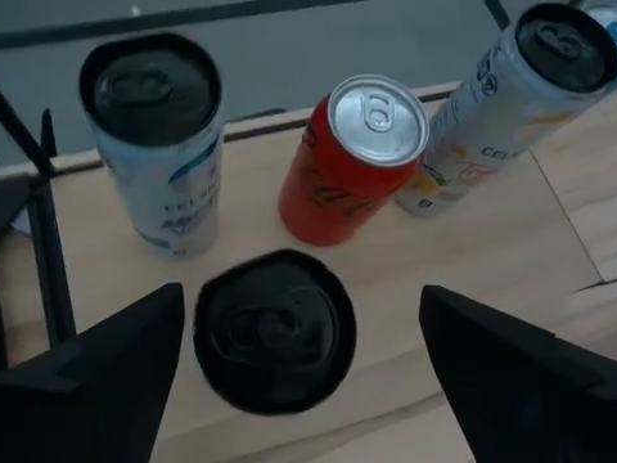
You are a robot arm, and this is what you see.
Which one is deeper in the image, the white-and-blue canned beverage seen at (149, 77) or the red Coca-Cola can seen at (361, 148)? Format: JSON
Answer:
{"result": "red Coca-Cola can"}
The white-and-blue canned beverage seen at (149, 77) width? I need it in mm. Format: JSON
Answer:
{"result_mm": 48}
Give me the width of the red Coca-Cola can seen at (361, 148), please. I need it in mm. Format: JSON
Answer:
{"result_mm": 59}
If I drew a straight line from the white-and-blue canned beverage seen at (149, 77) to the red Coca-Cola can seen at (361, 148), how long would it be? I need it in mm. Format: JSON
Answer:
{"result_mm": 102}
